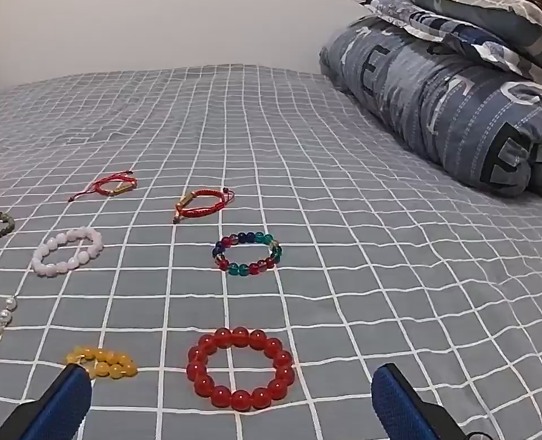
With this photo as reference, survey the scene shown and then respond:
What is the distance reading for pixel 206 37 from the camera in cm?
113.8

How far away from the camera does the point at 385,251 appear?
1.208 feet

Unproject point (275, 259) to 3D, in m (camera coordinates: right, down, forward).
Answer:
(0.004, 0.038, 0.335)

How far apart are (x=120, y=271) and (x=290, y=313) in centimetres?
15.9

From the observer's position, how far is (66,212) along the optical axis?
1.247 ft

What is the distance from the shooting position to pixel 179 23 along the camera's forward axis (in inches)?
43.07

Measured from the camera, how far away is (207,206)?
41.5 centimetres

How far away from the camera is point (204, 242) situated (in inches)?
13.73

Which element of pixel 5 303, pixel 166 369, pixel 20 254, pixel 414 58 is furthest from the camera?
pixel 414 58

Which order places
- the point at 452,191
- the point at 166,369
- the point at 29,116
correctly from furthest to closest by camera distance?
the point at 29,116 > the point at 452,191 > the point at 166,369

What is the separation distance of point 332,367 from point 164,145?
54.3cm

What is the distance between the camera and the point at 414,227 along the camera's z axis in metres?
0.419

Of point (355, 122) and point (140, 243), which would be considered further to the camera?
point (355, 122)

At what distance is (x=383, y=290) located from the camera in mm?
312

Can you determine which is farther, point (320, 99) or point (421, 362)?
point (320, 99)

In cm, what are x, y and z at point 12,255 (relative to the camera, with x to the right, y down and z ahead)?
(-27.7, 2.8, 29.6)

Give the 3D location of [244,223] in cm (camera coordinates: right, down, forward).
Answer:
(-2.9, 0.4, 38.8)

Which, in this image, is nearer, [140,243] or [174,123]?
[140,243]

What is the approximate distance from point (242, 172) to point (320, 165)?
0.464 ft

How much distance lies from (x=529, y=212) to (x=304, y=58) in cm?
98.2

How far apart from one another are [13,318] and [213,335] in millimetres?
180

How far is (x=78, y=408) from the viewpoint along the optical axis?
83mm

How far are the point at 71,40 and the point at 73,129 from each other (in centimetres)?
62.6
